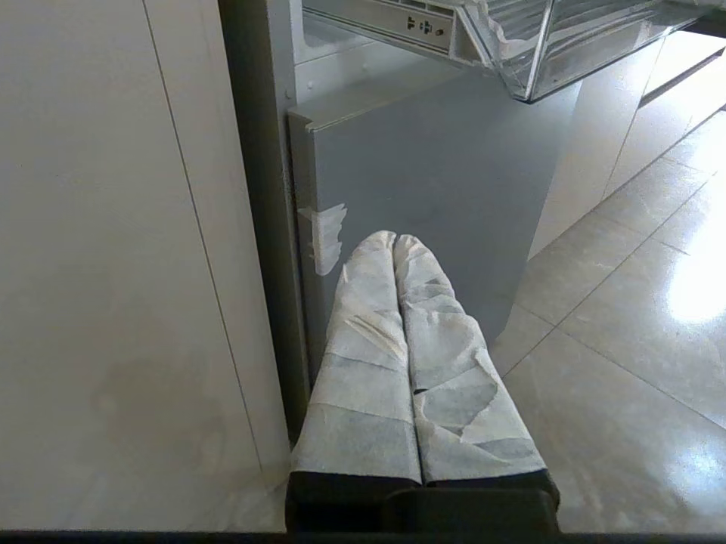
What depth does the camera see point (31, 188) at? About 44.0cm.
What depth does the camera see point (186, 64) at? About 48.6cm.
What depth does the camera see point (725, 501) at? About 109.2cm.
